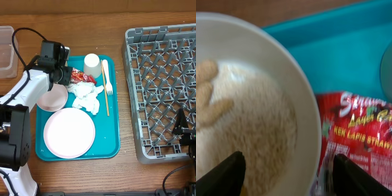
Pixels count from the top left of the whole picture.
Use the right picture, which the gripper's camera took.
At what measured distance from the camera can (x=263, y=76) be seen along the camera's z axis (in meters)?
0.12

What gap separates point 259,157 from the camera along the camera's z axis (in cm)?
11.5

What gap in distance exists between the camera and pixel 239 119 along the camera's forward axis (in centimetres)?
12.1

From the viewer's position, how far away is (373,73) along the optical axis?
134mm

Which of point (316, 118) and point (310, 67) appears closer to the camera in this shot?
point (316, 118)

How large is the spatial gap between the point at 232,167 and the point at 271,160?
42 mm

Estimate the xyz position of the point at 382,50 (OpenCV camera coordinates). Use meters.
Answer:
(0.067, -0.036, 0.135)

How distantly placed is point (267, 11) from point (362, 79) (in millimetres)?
91

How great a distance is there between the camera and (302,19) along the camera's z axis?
0.405 ft

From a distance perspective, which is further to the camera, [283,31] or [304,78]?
[283,31]

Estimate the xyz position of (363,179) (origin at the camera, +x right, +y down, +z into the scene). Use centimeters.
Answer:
(2.6, 3.0, 6.6)

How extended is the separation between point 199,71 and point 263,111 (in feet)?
0.17

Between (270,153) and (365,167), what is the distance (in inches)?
2.33

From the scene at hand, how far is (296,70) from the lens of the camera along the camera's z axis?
0.09 metres

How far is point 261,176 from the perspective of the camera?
0.11 m

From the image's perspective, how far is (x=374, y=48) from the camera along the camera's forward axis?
5.29 inches

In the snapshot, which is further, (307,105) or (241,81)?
(241,81)
